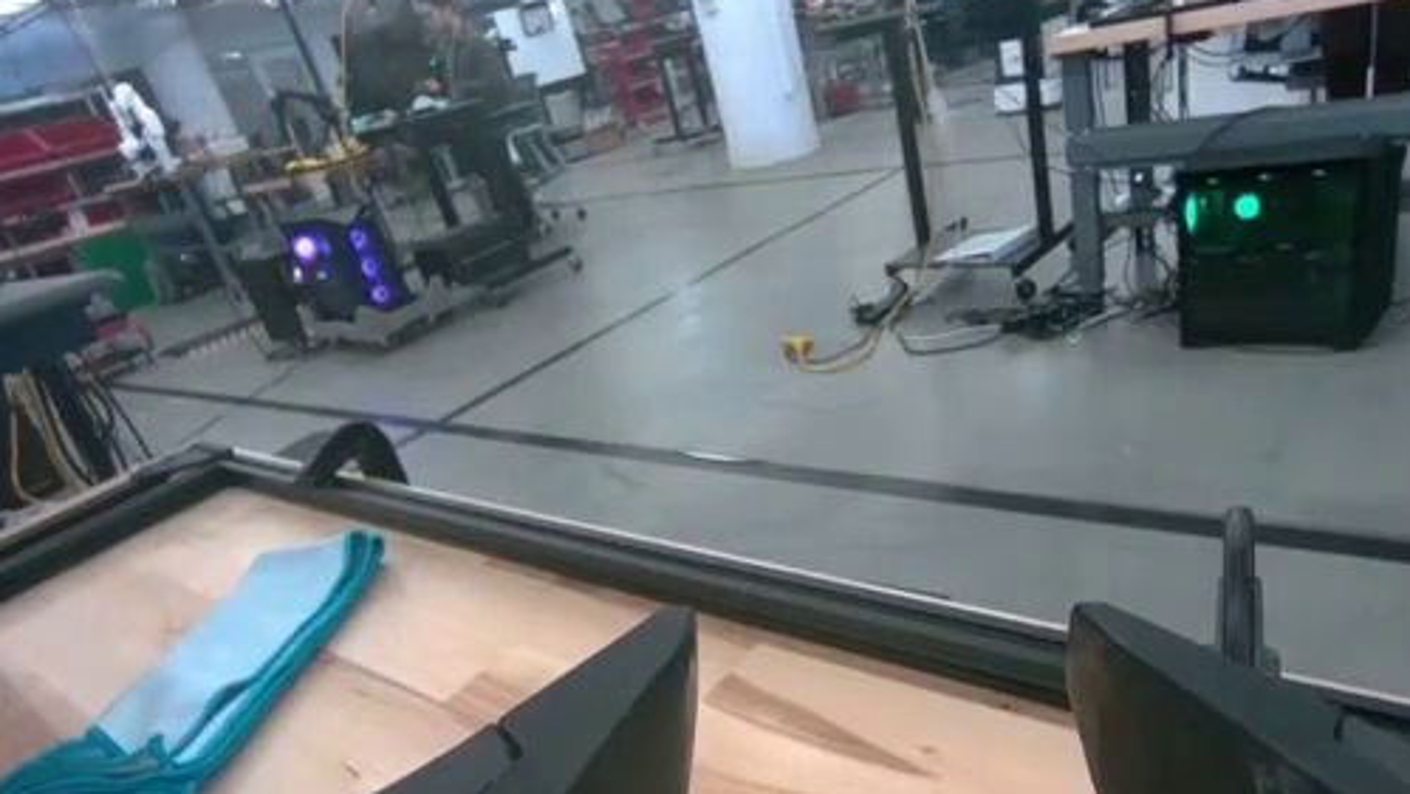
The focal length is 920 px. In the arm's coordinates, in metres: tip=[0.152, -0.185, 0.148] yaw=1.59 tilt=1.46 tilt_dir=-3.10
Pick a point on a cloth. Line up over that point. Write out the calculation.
Cloth: at (117, 781)
Where the gripper would land: below the image
Gap right in the image ≈ -0.329 m
Gap up in the image ≈ 0.191 m
Image right, in the arm's axes = (cos(yaw), sin(yaw)) = (cos(1.59), sin(1.59)) = (-0.019, 1.000)
Image up, in the arm's axes = (-sin(yaw), cos(yaw)) = (-1.000, -0.019)
Move = gap right × image right + gap up × image up = -0.329 × (-0.019, 1.000) + 0.191 × (-1.000, -0.019) = (-0.185, -0.333) m
New position = tip + move = (0.152, -0.185) + (-0.185, -0.333) = (-0.033, -0.518) m
Length of the move = √((-0.185)² + (-0.333)²) = 0.381 m
Lined up before moving (within 0.02 m)? 0.381 ≥ 0.02, so no
